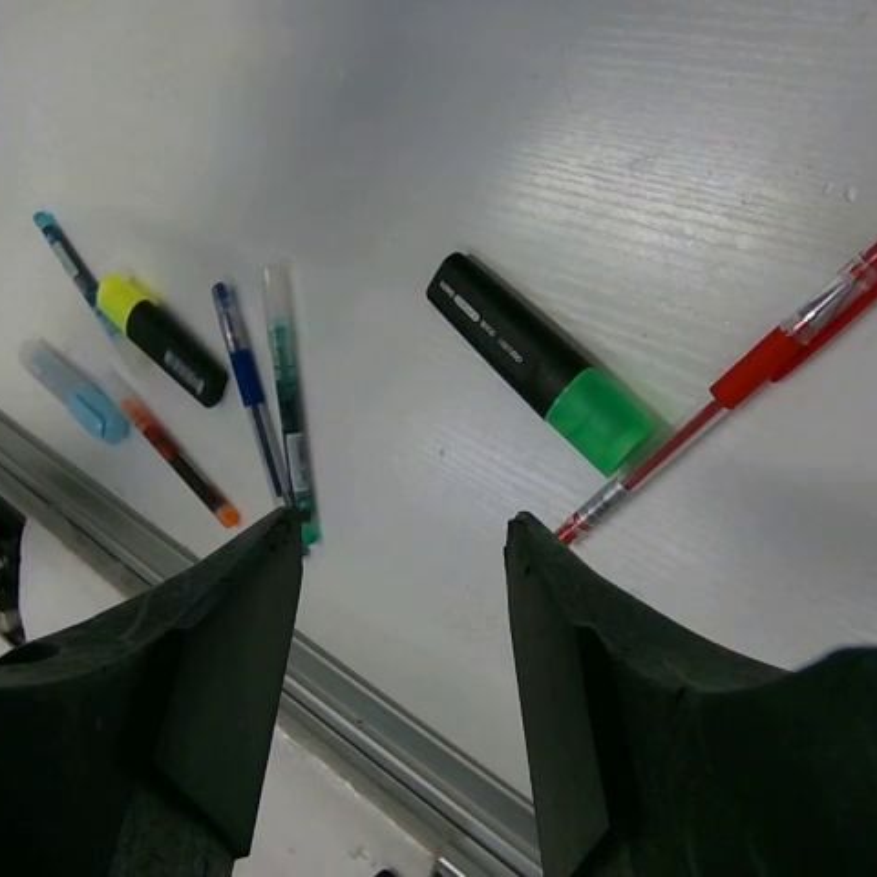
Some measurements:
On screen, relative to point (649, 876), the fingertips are higher.
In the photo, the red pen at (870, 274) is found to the right of the gripper.
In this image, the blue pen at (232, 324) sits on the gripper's left.
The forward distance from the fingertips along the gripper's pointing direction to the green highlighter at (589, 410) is 3.5 in.
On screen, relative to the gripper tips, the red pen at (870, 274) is higher.
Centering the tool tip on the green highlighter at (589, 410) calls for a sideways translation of 2.4 in right.
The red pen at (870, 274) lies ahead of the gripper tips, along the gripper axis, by 3.4 in.
